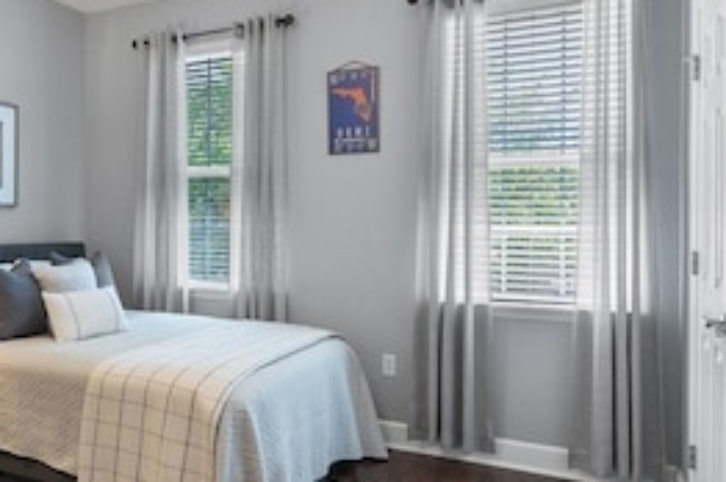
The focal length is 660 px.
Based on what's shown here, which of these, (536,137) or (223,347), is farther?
(536,137)

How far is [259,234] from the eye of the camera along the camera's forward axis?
405 centimetres

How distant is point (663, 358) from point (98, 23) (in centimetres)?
400

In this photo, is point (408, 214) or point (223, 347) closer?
point (223, 347)

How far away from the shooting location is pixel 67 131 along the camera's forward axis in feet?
14.3

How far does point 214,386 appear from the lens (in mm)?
2390

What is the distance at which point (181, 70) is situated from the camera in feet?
13.9

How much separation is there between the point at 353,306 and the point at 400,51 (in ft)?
4.87

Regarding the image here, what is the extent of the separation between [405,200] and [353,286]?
0.59 m

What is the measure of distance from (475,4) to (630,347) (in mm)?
1871

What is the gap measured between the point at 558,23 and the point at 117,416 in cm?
284

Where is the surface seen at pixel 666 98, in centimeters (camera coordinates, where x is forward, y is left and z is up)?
(344, -135, 68)

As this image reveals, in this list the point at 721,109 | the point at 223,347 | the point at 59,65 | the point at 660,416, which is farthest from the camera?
the point at 59,65

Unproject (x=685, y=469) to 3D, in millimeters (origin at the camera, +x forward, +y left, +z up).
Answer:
(3151, -1285, -948)

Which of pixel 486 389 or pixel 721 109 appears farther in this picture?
pixel 486 389

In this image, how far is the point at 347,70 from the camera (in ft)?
12.8

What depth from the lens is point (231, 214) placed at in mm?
4181

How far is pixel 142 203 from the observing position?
14.1 feet

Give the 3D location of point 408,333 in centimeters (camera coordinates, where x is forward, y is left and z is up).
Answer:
(388, -20, -51)

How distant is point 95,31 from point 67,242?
1.53 metres

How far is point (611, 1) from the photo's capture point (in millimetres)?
3446

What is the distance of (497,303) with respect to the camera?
3725 mm

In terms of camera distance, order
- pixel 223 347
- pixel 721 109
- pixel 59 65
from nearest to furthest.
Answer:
pixel 721 109 → pixel 223 347 → pixel 59 65
